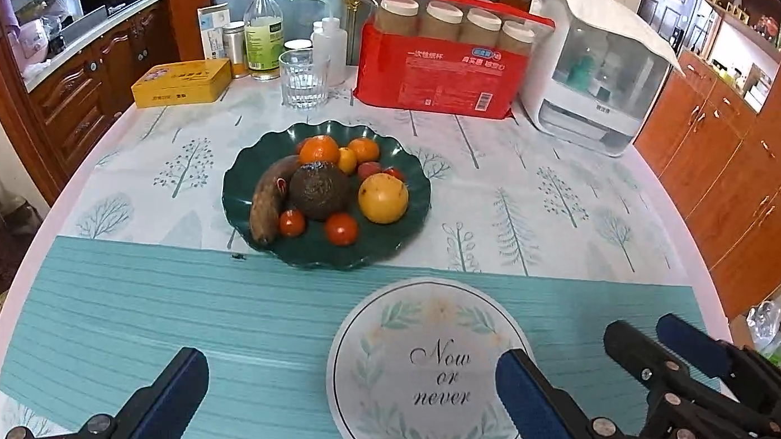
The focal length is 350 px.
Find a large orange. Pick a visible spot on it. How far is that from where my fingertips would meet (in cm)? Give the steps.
Where the fingertips would meet: pixel (347, 344), depth: about 13.1 cm
Large orange: pixel (320, 147), depth: about 37.9 cm
Forward = object depth - fingertip depth = 37.9 - 13.1 = 24.8 cm
Right of the fingertips: about -3.1 cm
Down from the fingertips: about -15.8 cm
Total distance = sqrt(forward^2 + right^2 + down^2) = sqrt(24.8^2 + (-3.1)^2 + (-15.8)^2) = 29.6 cm
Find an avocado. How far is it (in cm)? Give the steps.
Location: (320, 187)
Opposite edges: (298, 168), (340, 210)
Size in the image = sqrt((340 - 298)^2 + (210 - 168)^2) = 59 px
True size: about 6.2 cm
Distance from the camera = focal length * true size / size in the image = 350 * 6.2 / 59 = 36.8 cm
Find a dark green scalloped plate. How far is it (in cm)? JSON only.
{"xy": [379, 242], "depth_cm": 36.3}
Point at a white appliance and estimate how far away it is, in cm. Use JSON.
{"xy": [593, 79], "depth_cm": 44.4}
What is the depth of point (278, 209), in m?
0.354
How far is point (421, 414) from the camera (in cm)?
27.1
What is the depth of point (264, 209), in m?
0.341
